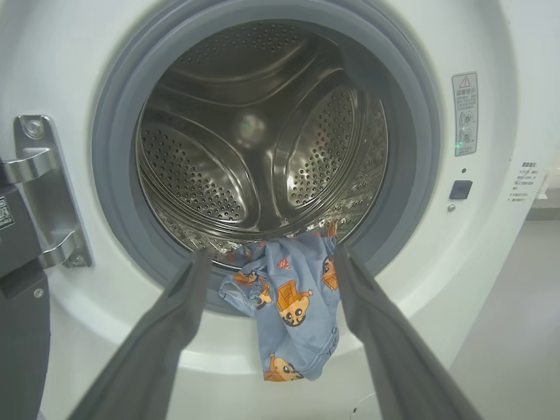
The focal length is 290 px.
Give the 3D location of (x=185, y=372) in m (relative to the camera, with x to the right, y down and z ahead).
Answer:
(-0.117, 0.201, 0.341)

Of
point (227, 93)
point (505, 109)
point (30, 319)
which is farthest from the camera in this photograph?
point (227, 93)

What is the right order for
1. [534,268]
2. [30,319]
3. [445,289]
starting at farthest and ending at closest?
[534,268] > [445,289] > [30,319]

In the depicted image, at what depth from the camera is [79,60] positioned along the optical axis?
0.691 feet

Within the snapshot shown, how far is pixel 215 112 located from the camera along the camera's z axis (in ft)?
1.859

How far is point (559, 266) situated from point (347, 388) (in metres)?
1.125

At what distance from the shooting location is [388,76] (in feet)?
0.868

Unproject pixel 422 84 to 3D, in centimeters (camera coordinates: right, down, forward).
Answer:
(13.0, -11.5, 26.5)

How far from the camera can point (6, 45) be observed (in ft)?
0.630

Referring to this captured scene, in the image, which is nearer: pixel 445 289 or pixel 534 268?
pixel 445 289

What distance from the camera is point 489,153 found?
30.8 centimetres

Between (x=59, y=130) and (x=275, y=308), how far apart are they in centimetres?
26.4

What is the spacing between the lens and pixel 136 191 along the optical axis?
273mm

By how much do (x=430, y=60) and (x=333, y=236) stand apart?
23.2cm

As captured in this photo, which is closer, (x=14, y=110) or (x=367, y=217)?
(x=14, y=110)

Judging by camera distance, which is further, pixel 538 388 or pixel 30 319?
pixel 538 388

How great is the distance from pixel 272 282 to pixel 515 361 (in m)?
0.707

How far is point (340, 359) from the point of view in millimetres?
384

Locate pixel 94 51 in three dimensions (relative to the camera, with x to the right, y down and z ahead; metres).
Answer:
(-0.136, -0.117, 0.210)

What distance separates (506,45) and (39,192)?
421mm

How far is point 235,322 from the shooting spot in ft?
1.147

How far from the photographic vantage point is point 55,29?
19.9 cm
